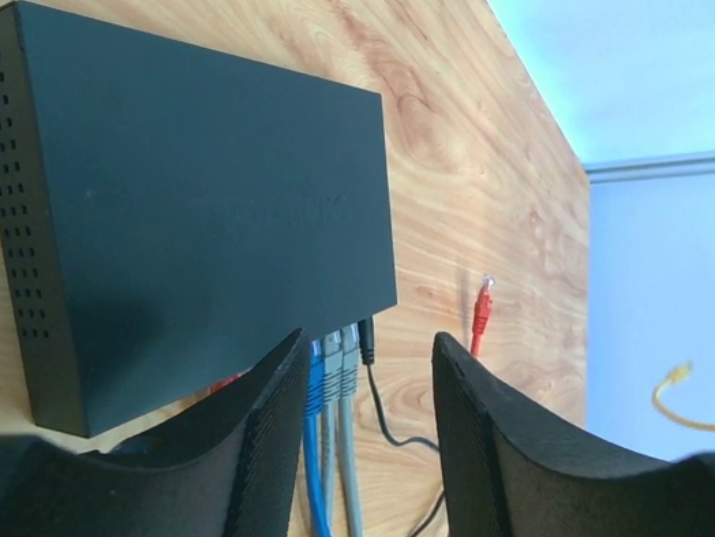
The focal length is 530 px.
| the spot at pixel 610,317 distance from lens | 891 mm. |
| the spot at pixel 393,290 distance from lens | 254 mm. |
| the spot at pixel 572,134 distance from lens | 758 mm. |
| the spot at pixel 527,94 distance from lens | 559 mm. |
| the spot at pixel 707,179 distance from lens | 844 mm. |
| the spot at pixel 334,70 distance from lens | 258 mm. |
